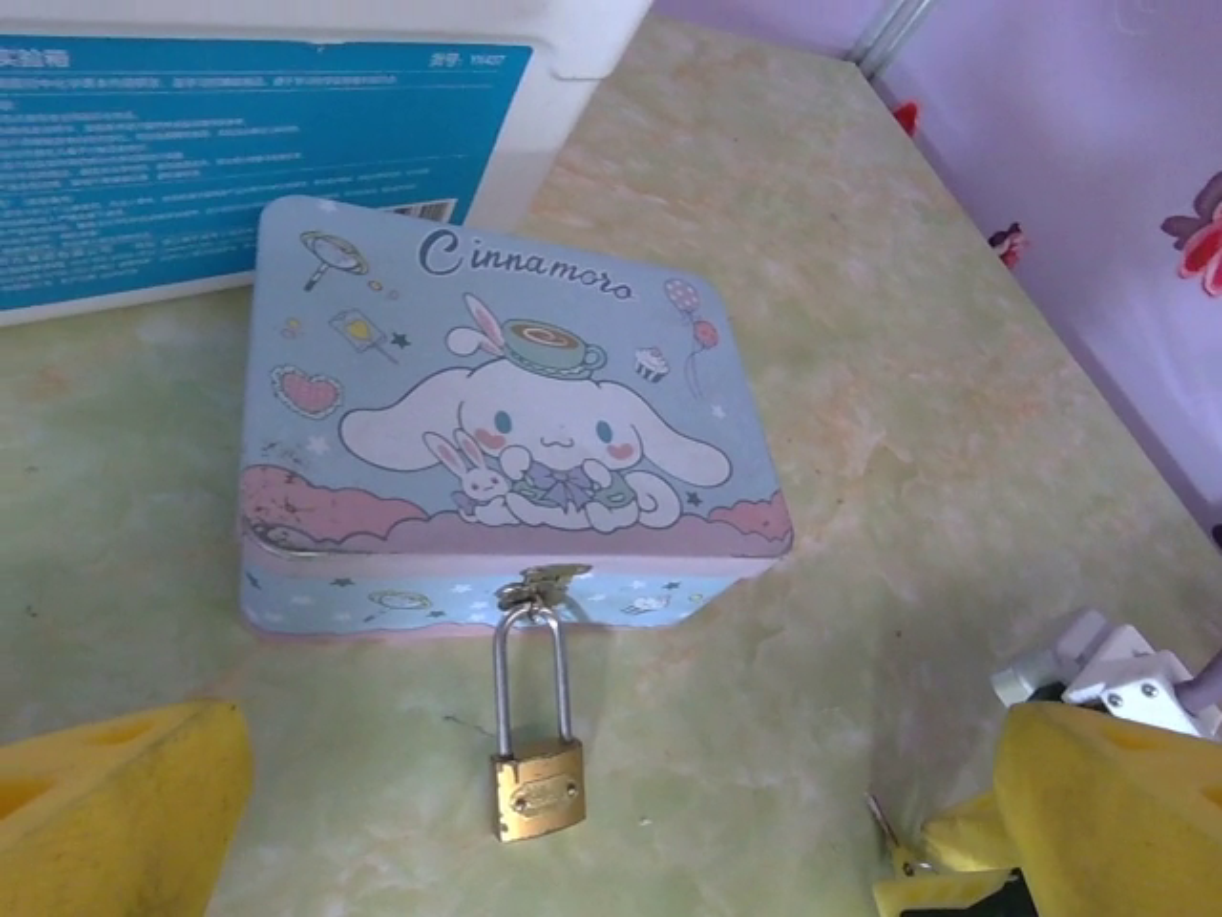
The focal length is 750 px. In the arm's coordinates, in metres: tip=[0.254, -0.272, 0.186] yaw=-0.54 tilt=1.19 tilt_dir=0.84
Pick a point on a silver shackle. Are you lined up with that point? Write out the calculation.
Silver shackle: at (531, 610)
Where the gripper would land if it went straight down: (373, 870)
Error right in the image ≈ 0.030 m
Error up in the image ≈ 0.073 m
Image right, in the arm's axes = (cos(yaw), sin(yaw)) = (cos(-0.54), sin(-0.54)) = (0.858, -0.514)
Image up, in the arm's axes = (-sin(yaw), cos(yaw)) = (0.514, 0.858)
Move = error right × image right + error up × image up = 0.030 × (0.858, -0.514) + 0.073 × (0.514, 0.858) = (0.063, 0.047) m
Goal = tip + move = (0.254, -0.272) + (0.063, 0.047) = (0.317, -0.225) m
Length of the move = √(0.063² + 0.047²) = 0.079 m
Lined up (within 0.02 m)? 0.079 ≥ 0.02, so no
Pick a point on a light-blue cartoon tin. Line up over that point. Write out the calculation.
Light-blue cartoon tin: at (482, 405)
Where the gripper would land if it went straight down: (373, 870)
Error right in the image ≈ -0.004 m
Error up in the image ≈ 0.118 m
Image right, in the arm's axes = (cos(yaw), sin(yaw)) = (cos(-0.54), sin(-0.54)) = (0.858, -0.514)
Image up, in the arm's axes = (-sin(yaw), cos(yaw)) = (0.514, 0.858)
Move = error right × image right + error up × image up = -0.004 × (0.858, -0.514) + 0.118 × (0.514, 0.858) = (0.057, 0.103) m
Goal = tip + move = (0.254, -0.272) + (0.057, 0.103) = (0.311, -0.169) m
Length of the move = √(0.057² + 0.103²) = 0.118 m
Already lined up (within 0.02 m)? 0.118 ≥ 0.02, so no
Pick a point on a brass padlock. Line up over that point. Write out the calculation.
Brass padlock: at (541, 778)
Where the gripper would land if it went straight down: (373, 870)
Error right in the image ≈ 0.044 m
Error up in the image ≈ 0.026 m
Image right, in the arm's axes = (cos(yaw), sin(yaw)) = (cos(-0.54), sin(-0.54)) = (0.858, -0.514)
Image up, in the arm's axes = (-sin(yaw), cos(yaw)) = (0.514, 0.858)
Move = error right × image right + error up × image up = 0.044 × (0.858, -0.514) + 0.026 × (0.514, 0.858) = (0.051, 0.000) m
Goal = tip + move = (0.254, -0.272) + (0.051, 0.000) = (0.305, -0.272) m
Length of the move = √(0.051² + 0.000²) = 0.051 m
Already lined up (within 0.02 m)? 0.051 ≥ 0.02, so no
